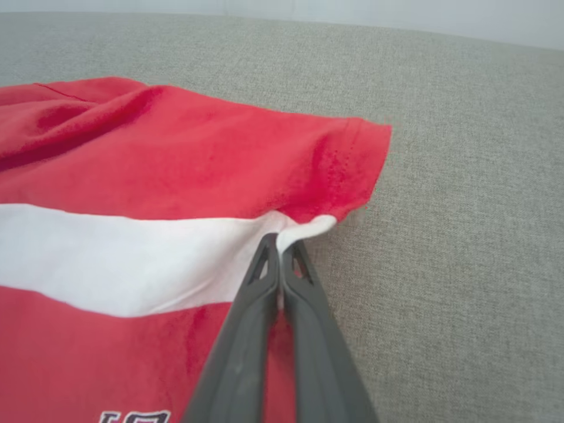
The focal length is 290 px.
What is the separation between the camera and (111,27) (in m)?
0.301

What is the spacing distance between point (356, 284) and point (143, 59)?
0.834 feet

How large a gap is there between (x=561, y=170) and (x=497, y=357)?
125mm

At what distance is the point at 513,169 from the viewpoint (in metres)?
0.168

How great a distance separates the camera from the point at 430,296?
0.135m

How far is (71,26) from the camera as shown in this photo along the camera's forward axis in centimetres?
30.9

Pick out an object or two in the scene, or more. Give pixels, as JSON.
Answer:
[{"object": "leg hem", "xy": [366, 165]}]

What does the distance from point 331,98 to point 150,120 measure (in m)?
0.121

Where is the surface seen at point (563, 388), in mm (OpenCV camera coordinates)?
(124, 77, 112)

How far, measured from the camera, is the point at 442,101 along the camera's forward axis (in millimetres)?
204

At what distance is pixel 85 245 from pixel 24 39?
11.42 inches

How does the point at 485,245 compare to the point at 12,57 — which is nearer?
the point at 485,245

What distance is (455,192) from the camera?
0.532ft

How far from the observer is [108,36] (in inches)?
11.34

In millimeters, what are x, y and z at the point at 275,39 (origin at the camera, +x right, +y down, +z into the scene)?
(-6, -154, 269)

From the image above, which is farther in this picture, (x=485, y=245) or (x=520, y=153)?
(x=520, y=153)

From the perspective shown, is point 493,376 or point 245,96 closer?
point 493,376

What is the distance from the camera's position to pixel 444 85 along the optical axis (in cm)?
21.4
